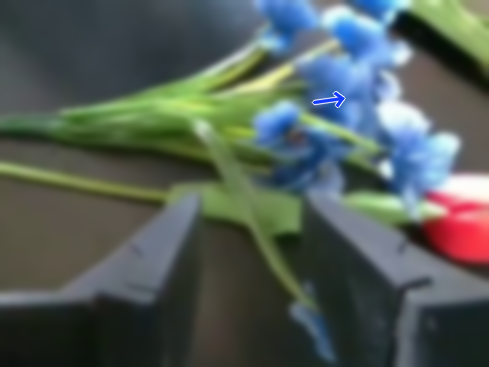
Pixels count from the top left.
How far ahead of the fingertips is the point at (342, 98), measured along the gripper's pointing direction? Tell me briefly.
7.3 cm along the approach axis.

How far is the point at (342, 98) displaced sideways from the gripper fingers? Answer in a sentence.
I'd say 4.0 cm to the right.

